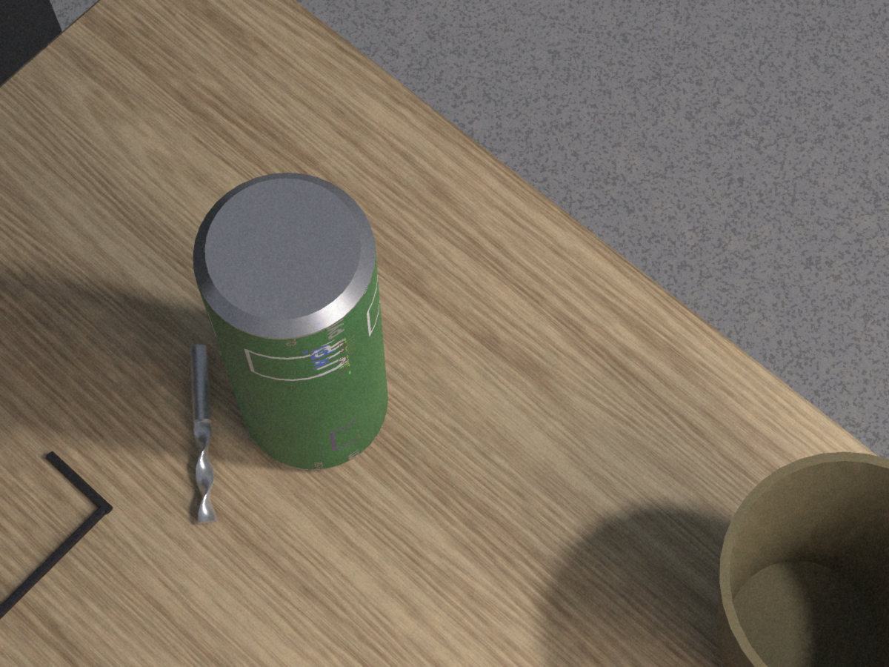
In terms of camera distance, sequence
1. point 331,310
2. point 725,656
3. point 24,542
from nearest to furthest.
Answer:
point 331,310, point 725,656, point 24,542

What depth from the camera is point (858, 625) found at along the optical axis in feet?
1.803

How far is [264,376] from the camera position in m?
0.485

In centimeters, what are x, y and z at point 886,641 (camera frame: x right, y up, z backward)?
(15.0, -10.4, -54.0)

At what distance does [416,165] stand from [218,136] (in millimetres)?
79

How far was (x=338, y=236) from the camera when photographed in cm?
46.1

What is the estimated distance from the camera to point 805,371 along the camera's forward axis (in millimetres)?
1380

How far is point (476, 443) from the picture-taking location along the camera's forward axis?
57.8 centimetres

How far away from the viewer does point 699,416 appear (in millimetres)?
582

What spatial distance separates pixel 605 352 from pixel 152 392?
0.549ft

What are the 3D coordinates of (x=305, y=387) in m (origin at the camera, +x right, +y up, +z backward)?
(-0.043, -0.017, -0.492)

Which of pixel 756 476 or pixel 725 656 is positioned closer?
pixel 725 656

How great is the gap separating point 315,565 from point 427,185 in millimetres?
155

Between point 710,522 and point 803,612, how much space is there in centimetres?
4.4

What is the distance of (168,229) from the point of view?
24.01 inches

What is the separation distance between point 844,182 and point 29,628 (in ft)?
3.472

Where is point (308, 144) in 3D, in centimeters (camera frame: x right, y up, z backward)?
(-5.3, 7.4, -62.4)

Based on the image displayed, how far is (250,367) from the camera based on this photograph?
48.2cm

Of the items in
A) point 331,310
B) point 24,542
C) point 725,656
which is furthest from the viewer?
point 24,542

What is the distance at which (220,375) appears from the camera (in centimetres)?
58.8

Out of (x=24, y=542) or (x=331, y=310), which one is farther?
(x=24, y=542)

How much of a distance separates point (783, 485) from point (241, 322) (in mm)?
176
